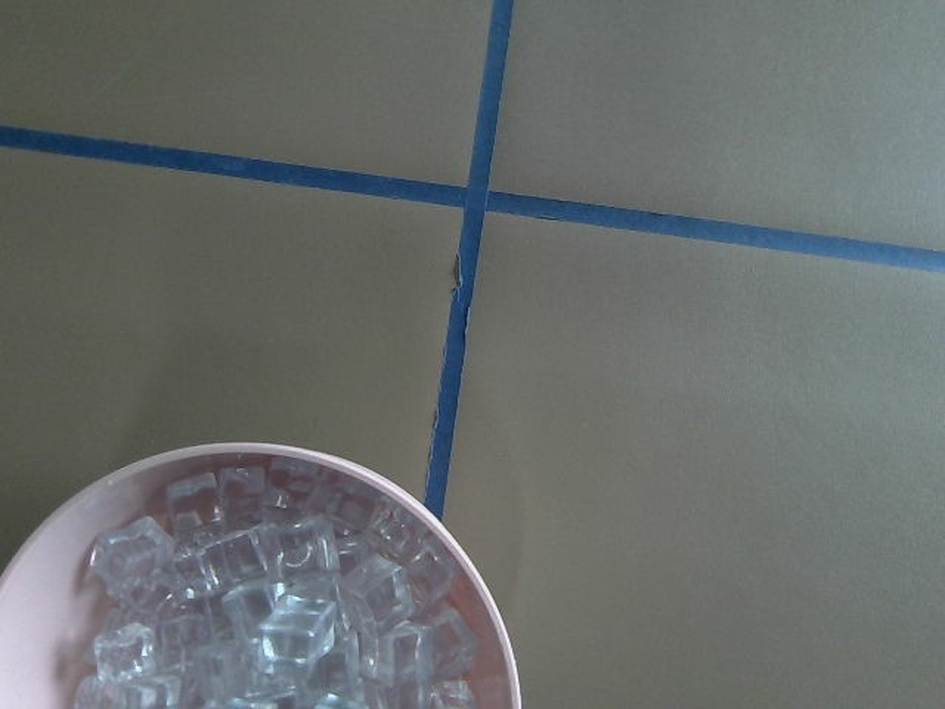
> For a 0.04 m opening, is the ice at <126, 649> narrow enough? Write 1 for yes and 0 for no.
1
